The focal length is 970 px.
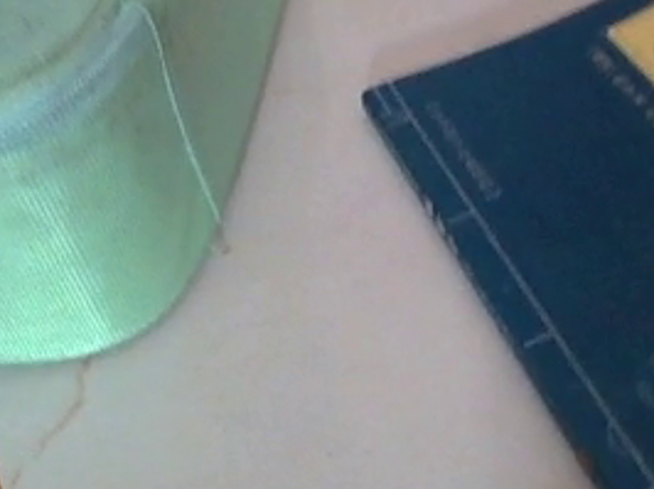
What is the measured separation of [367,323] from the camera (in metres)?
0.277

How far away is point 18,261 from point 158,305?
0.044m

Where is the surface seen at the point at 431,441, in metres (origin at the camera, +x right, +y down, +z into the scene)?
(0.027, 0.049, 0.249)

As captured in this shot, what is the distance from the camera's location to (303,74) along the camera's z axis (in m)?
0.356

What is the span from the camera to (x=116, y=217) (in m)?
0.259

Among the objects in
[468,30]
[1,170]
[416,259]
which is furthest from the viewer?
[468,30]

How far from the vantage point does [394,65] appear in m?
0.353

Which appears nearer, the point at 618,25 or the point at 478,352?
the point at 478,352

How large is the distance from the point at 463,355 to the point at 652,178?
0.079 m

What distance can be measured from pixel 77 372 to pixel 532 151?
0.146 m

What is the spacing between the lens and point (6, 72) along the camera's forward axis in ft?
0.742

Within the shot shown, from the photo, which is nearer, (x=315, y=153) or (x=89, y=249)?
(x=89, y=249)

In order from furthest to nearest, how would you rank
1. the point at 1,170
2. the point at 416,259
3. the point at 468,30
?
the point at 468,30 > the point at 416,259 > the point at 1,170

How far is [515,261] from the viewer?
0.272 meters

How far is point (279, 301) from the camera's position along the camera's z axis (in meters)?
0.287

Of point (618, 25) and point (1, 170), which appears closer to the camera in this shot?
point (1, 170)

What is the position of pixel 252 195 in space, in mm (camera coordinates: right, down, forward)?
(-23, -16, 318)

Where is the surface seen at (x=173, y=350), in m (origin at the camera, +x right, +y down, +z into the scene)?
(-0.041, 0.028, 0.281)

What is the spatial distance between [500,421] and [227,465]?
0.069 m

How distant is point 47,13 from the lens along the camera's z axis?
0.242 meters

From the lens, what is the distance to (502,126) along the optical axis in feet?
1.010

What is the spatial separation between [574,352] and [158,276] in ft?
0.380

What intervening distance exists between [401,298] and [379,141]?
0.068m
